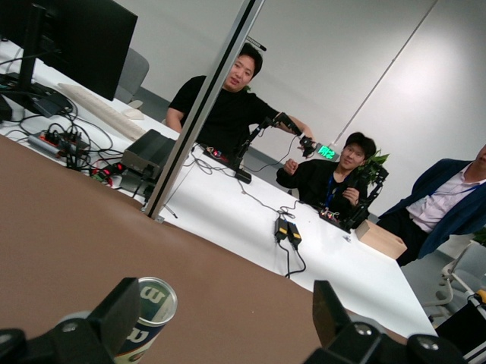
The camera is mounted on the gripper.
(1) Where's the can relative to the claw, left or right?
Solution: left
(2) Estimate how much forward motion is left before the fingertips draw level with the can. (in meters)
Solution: 0.286
